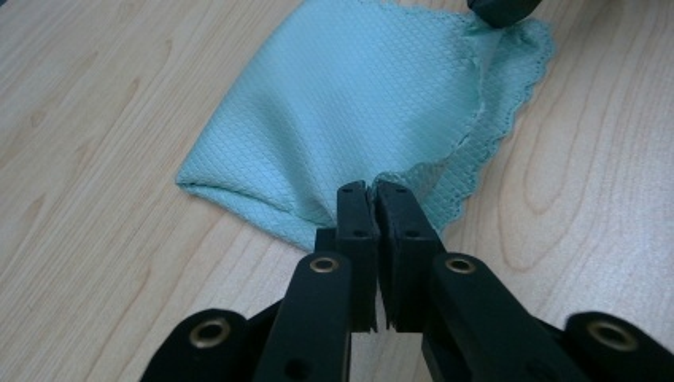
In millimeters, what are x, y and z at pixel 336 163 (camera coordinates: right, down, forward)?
(0, -10, 122)

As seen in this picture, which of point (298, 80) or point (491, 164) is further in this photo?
point (298, 80)

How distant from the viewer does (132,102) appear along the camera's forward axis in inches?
7.91

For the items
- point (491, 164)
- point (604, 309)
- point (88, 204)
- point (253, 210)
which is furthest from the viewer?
point (88, 204)

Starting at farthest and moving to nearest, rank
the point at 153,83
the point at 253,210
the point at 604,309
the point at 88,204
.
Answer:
the point at 153,83, the point at 88,204, the point at 253,210, the point at 604,309

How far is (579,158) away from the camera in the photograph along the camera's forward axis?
0.390 ft

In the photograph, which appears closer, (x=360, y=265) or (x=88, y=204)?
(x=360, y=265)

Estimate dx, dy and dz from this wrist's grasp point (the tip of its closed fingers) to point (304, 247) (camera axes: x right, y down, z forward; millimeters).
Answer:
(-21, 11, 3)

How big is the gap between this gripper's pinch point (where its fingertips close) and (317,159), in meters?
0.027

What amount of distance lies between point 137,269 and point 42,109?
0.158 m

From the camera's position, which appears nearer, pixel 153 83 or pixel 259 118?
pixel 259 118

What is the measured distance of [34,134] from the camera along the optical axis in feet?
0.702

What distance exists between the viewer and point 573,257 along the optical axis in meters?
0.106

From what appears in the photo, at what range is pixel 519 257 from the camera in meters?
0.110

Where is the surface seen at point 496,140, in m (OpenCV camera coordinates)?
(0.055, -0.017, 0.118)

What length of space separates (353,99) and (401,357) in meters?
0.096

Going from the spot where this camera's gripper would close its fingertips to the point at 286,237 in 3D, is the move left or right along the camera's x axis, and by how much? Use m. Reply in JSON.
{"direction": "left", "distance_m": 0.028}

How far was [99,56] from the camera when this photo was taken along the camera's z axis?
234mm

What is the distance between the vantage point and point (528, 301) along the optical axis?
0.342ft

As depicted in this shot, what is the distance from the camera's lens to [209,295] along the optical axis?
13.4cm

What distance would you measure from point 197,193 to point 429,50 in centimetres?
11.7

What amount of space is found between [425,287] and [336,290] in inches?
0.85

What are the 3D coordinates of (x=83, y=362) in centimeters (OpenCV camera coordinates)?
(-10.0, 6.7, 13.5)

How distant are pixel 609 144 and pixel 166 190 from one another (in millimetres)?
182

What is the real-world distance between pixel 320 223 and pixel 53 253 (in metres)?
0.140

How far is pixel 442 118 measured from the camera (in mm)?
122

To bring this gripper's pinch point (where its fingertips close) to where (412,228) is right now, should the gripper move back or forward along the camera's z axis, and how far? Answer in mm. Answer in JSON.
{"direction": "back", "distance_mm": 37}
